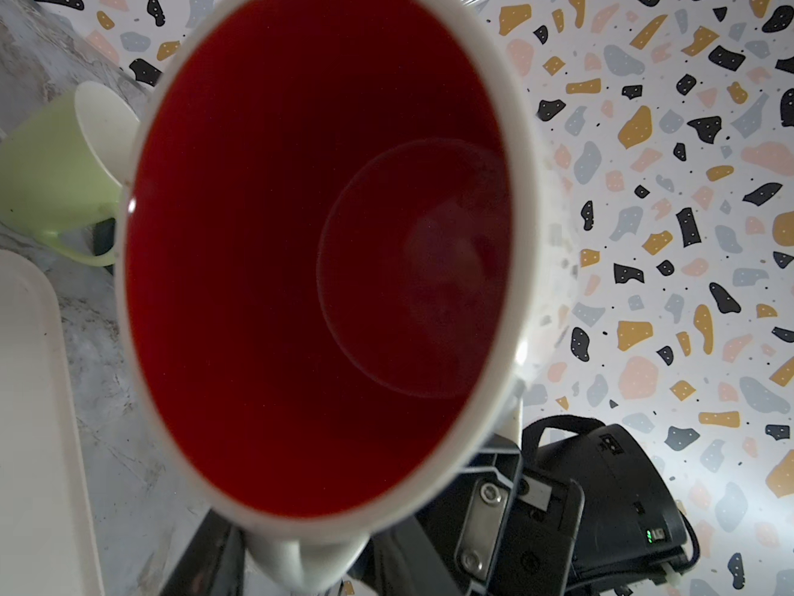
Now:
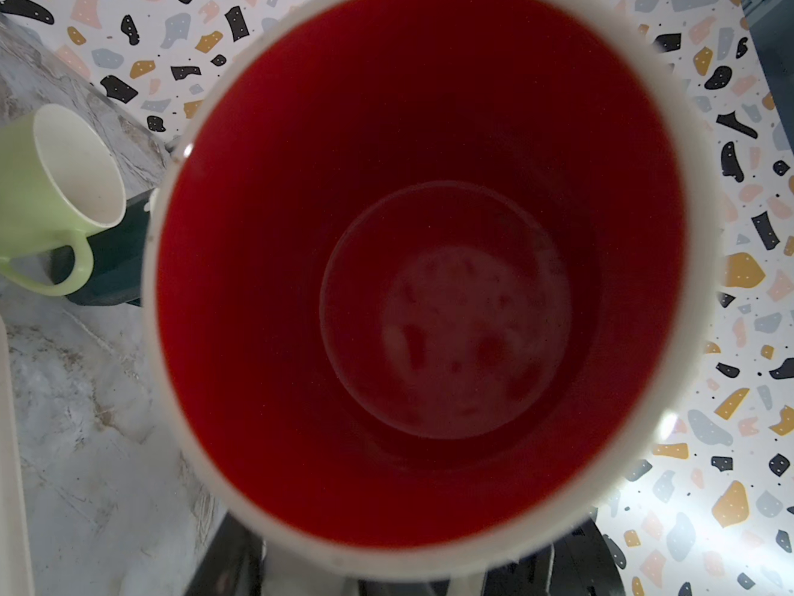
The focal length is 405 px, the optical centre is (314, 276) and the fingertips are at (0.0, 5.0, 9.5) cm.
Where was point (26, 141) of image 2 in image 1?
[68, 115]
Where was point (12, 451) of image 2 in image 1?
[69, 413]
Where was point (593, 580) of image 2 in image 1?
[639, 495]
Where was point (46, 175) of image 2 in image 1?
[89, 149]
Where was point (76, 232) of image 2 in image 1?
[116, 204]
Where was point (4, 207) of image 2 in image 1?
[50, 182]
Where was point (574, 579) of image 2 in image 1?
[618, 503]
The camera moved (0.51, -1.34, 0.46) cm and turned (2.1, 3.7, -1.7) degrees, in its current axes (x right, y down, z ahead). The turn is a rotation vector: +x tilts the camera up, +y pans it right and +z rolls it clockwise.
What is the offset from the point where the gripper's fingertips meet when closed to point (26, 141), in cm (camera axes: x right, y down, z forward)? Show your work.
In image 1: (68, 115)
Lens distortion: small, but non-square pixels can throw off triangulation
Depth ~ 24.5 cm
Right of the camera ~ -17.4 cm
Down from the camera ~ -7.7 cm
Offset = (right, down, depth) - fingertips = (-17.4, -7.7, 24.5) - (0.0, 5.0, 9.5) = (-17.4, -12.7, 15.0) cm
Between the fingers? no
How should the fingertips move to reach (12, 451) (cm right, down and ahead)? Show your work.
In image 1: (69, 413)
Lens distortion: small
Corrected for the turn = (69, 413) rotated by (-2.1, -3.7, 1.7) degrees = (24, 428)
Parallax in y = 428 - 451 = -23 px
Pixels from centre = 428 - 276 = 152 px
Depth = (focal length * move down - pixels from centre * move ahead) / parallax = (405 * (-1.34) - 152 * 0.46) / (-23) = (-542.7 - 69.92) / (-23) = -612.62 / (-23) = 26.6 cm
Right of the camera ~ -19.8 cm
Down from the camera ~ 10.8 cm
Offset = (right, down, depth) - fingertips = (-19.8, 10.8, 26.6) - (0.0, 5.0, 9.5) = (-19.8, 5.8, 17.1) cm
Between the fingers? no
